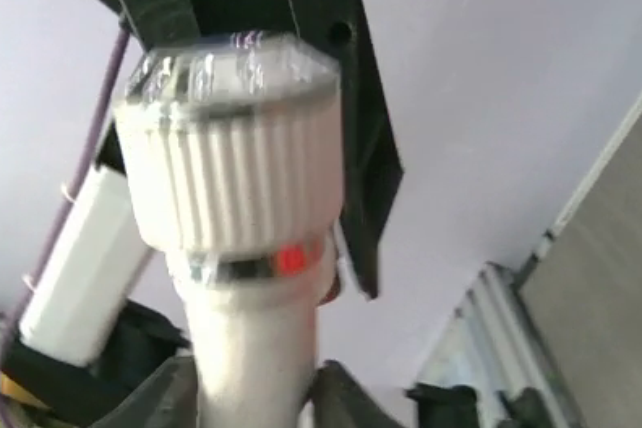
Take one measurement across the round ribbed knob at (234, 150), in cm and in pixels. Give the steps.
True span ≈ 3.3 cm
Edge pixels: (219, 43), (249, 255)
Span in the image = sqrt((249 - 219)^2 + (255 - 43)^2) = 214 px
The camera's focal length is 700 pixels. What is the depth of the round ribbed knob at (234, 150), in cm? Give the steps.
Distance = focal length * true span / span in the image = 700 * 3.3 / 214 = 10.8 cm
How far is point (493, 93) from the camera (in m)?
0.73
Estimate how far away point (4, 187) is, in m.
0.81
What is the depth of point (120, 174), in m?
0.38
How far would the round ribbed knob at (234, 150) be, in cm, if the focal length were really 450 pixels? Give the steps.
Distance = focal length * true span / span in the image = 450 * 3.3 / 214 = 6.9 cm
